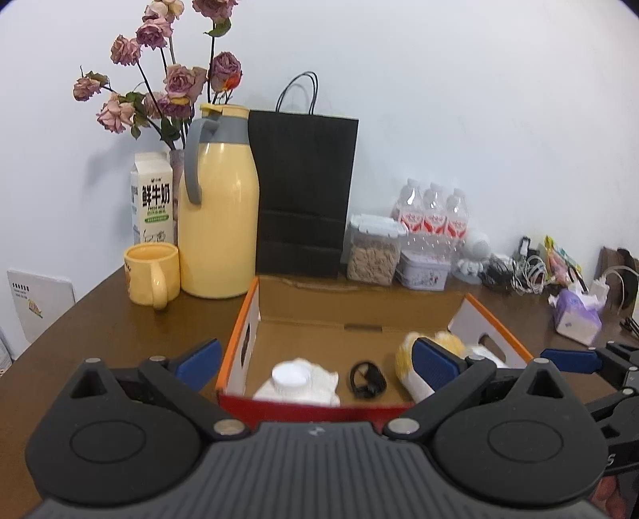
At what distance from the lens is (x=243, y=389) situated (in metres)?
0.287

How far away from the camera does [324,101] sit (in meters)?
0.604

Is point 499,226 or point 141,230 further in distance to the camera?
point 499,226

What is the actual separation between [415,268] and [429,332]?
0.196m

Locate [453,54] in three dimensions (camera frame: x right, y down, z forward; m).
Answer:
(0.346, -0.543, 0.557)

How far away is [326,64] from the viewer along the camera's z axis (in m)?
0.569

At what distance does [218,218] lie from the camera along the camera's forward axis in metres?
0.435

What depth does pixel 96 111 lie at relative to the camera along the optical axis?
1.827 feet

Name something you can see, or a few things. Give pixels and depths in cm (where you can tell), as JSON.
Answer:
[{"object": "seed jar", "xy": [373, 255], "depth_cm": 59.6}, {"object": "milk carton", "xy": [152, 199], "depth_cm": 48.9}, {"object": "coiled black cable", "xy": [367, 379]}, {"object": "yellow-and-white plush toy", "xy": [403, 351], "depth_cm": 31.5}, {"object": "tissue pack", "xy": [576, 319]}, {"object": "yellow jug", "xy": [218, 223], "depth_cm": 43.8}]

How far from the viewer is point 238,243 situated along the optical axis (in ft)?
1.539

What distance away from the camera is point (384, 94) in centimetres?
60.1

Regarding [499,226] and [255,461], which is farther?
[499,226]

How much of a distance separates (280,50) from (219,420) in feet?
2.393

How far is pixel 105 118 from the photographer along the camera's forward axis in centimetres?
36.6

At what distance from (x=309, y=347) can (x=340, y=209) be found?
0.978ft

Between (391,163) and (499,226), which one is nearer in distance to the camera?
(391,163)

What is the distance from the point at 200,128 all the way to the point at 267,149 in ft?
0.674

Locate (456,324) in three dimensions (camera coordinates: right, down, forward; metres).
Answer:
(0.223, 0.092, 0.436)
